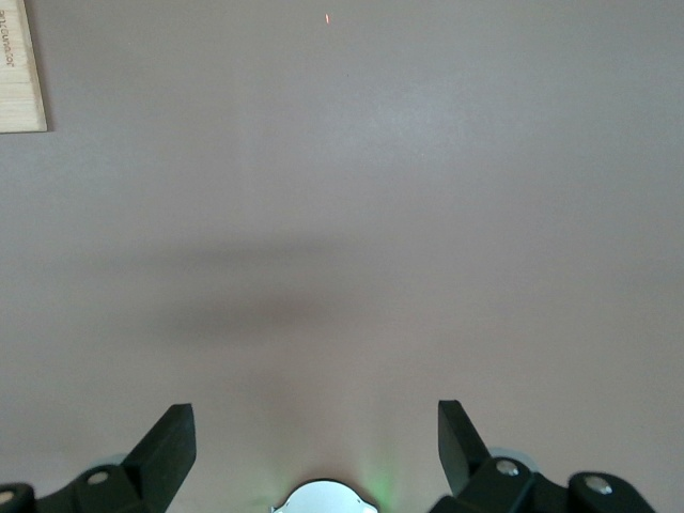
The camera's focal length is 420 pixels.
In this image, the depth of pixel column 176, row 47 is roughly 581 mm.
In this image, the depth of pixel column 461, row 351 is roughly 674 mm.
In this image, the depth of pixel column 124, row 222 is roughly 632 mm.
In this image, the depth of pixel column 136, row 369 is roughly 682 mm.
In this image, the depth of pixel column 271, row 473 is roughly 723 mm.
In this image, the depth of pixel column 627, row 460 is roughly 715 mm.
